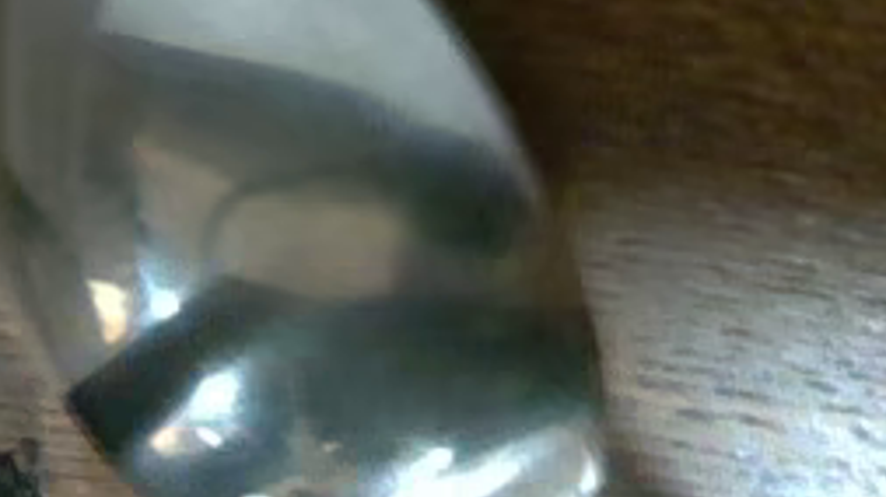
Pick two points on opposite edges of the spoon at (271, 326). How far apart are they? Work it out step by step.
Actual size ≈ 4.1 cm
Opposite edges: (79, 415), (540, 203)
Size in pixels = √((540 - 79)² + (415 - 203)²) = 507 px
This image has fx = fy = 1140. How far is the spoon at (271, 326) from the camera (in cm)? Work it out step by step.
Depth = focal length · actual size / size in pixels = 1140 · 4.1 / 507 = 9.2 cm
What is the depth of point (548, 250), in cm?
8.9
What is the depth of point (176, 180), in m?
0.09
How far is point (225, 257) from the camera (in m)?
0.09
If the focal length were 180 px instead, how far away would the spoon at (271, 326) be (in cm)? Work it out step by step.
Depth = focal length · actual size / size in pixels = 180 · 4.1 / 507 = 1.5 cm
